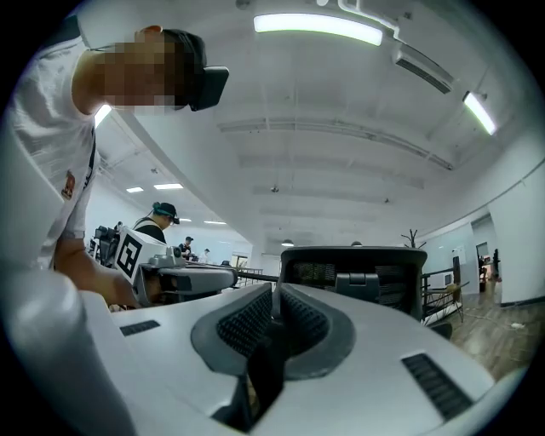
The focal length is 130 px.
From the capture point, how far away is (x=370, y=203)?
14.491 ft

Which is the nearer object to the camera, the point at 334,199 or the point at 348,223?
the point at 334,199

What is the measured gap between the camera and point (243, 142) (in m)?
2.76

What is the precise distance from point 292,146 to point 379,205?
4.37 metres

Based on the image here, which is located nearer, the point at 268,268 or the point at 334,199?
the point at 334,199

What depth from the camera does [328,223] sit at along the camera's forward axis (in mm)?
6168

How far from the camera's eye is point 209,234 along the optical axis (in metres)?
6.29

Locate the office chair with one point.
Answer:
(352, 271)

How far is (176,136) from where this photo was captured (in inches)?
53.27

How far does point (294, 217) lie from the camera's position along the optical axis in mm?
6196

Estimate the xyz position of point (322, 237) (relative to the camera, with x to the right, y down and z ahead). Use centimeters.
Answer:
(269.6, 103.0, 699.8)

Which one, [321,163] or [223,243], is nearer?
[321,163]

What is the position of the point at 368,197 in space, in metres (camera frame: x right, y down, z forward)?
(3.503, -0.786, 4.173)

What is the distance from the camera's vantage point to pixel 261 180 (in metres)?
4.11

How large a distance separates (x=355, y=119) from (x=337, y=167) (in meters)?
1.52

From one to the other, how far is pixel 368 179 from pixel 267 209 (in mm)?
4079

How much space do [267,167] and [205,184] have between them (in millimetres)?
1900

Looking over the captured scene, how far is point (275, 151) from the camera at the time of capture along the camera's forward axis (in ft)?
9.83
